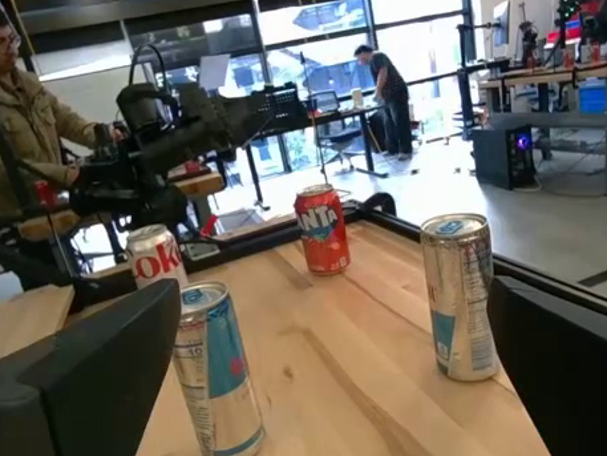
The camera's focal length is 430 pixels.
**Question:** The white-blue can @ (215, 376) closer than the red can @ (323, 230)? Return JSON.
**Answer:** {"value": true}

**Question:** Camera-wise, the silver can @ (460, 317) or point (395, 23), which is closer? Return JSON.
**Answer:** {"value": "silver can @ (460, 317)"}

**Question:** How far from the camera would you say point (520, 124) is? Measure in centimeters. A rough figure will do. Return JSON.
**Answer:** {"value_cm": 322}

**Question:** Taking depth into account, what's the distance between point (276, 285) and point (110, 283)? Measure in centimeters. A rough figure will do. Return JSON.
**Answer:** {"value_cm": 29}

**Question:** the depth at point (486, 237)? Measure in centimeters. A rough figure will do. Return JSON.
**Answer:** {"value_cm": 33}

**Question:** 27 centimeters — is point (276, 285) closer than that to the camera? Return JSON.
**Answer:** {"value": false}

